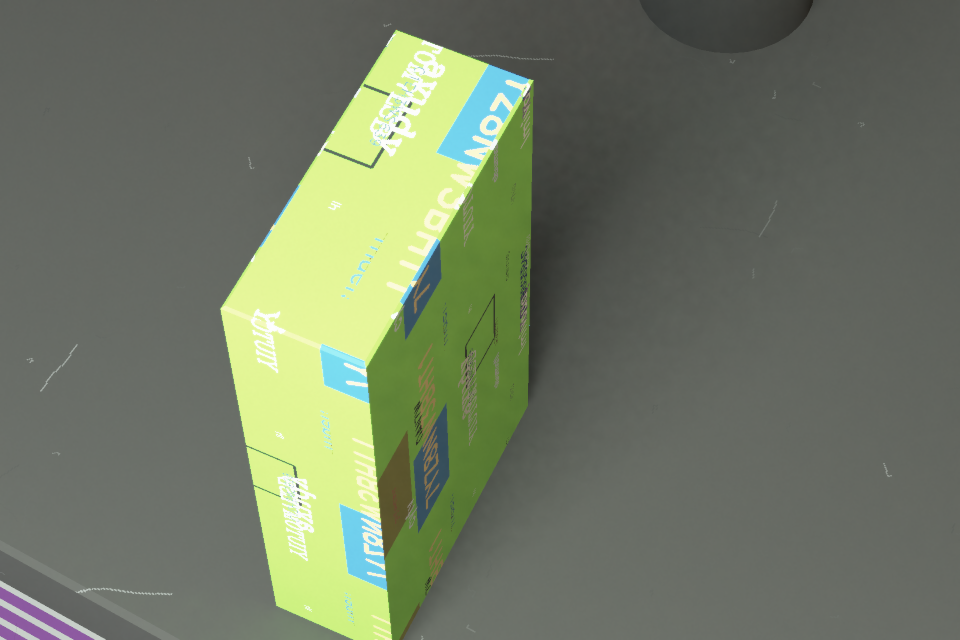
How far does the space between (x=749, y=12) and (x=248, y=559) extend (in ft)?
0.787

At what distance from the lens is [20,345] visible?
2.366ft

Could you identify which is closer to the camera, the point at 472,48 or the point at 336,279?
the point at 336,279

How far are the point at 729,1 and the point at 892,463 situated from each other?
16.1 cm

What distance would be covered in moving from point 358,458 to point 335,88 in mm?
229

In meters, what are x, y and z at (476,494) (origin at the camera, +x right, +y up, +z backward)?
(-0.001, -0.050, -0.687)

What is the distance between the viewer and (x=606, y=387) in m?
0.712

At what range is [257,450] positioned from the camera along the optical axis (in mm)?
594

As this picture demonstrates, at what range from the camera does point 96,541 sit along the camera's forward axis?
68.6 centimetres

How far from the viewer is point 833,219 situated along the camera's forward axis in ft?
2.439

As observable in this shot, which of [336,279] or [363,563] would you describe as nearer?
[336,279]

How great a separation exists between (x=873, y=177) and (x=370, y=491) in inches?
9.55

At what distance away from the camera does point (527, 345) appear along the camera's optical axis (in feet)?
2.220

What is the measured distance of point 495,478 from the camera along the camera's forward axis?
69.6cm

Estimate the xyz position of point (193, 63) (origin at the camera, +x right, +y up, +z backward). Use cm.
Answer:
(-9.4, 8.4, -77.8)

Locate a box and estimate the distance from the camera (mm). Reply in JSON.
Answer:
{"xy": [388, 336], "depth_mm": 539}

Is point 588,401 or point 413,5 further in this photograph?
point 413,5

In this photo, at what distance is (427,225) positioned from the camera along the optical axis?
1.808 feet
